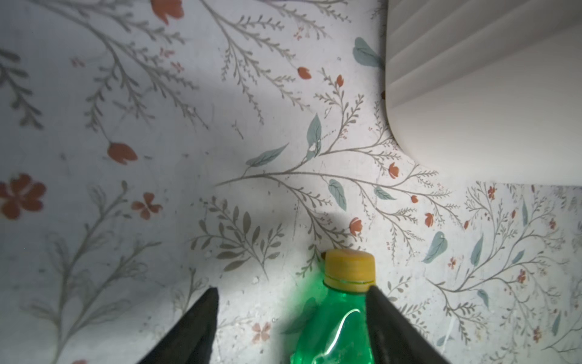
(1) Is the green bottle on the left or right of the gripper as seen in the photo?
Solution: right
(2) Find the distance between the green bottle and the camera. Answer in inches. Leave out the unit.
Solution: 4.3
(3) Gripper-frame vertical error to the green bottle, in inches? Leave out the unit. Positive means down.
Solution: 1.3
